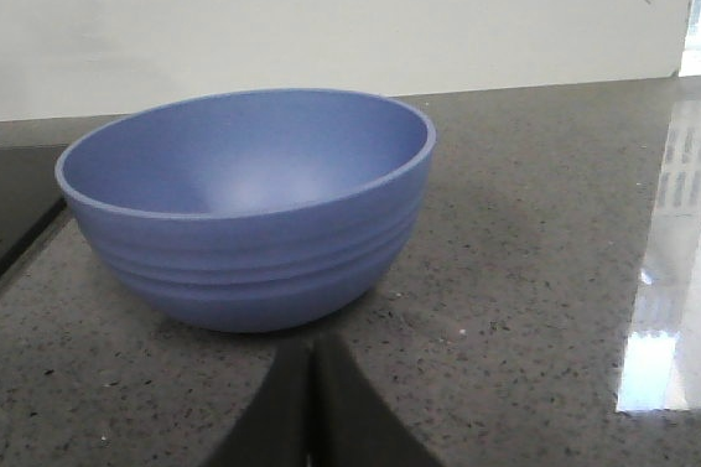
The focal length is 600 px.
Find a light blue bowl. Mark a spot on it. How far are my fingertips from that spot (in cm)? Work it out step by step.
Where the fingertips would meet: pixel (317, 382), depth ≈ 11.7 cm
Light blue bowl: pixel (244, 200), depth ≈ 31.9 cm
Forward = object depth − fingertip depth = 31.9 − 11.7 = 20.2 cm
Right of the fingertips ≈ -3.8 cm
Down from the fingertips ≈ -4.1 cm
Straight-line distance = √(forward² + right² + down²) = √(20.2² + (-3.8)² + (-4.1)²) = 21.0 cm
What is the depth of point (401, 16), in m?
0.545
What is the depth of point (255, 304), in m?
0.201
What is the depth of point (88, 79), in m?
0.553
